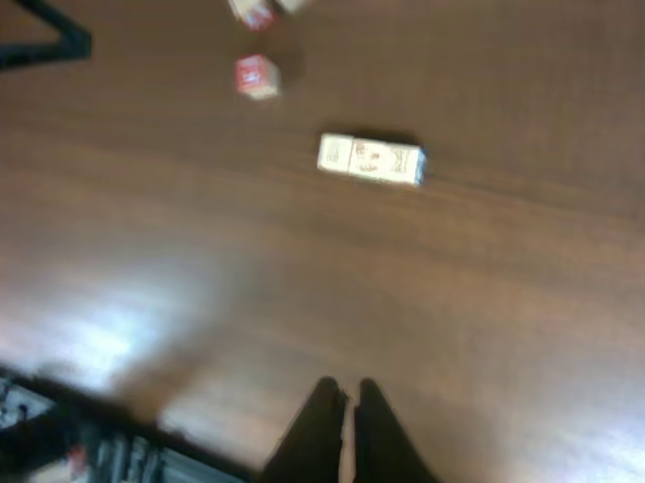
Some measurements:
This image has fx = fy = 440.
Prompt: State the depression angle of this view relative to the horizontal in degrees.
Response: Approx. 68 deg

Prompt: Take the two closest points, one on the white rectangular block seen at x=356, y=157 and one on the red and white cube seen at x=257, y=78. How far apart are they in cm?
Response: Approx. 8 cm

